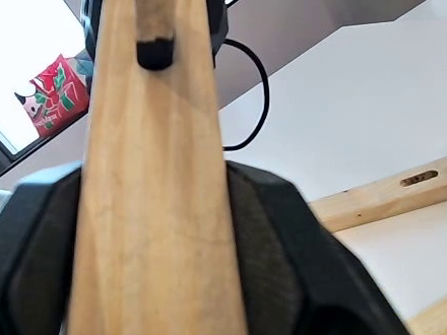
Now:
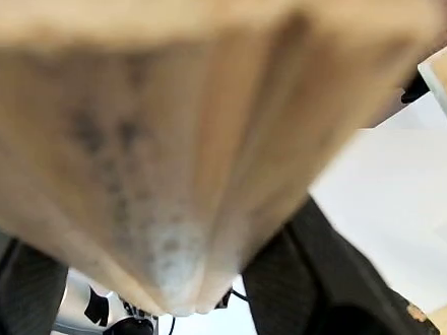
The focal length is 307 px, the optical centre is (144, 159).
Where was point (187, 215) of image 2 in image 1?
moved
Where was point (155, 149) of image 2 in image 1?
moved
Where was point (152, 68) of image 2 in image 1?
moved
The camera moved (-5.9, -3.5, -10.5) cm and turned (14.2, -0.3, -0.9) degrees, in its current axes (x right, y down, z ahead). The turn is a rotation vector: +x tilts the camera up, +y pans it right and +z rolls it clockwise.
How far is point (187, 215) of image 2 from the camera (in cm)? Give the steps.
Match in image 1: it moved, so can't triangulate
Depth by eye ≈ 5.3 cm
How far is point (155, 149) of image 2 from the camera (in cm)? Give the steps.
Match in image 1: it moved, so can't triangulate
Depth by eye ≈ 4.6 cm
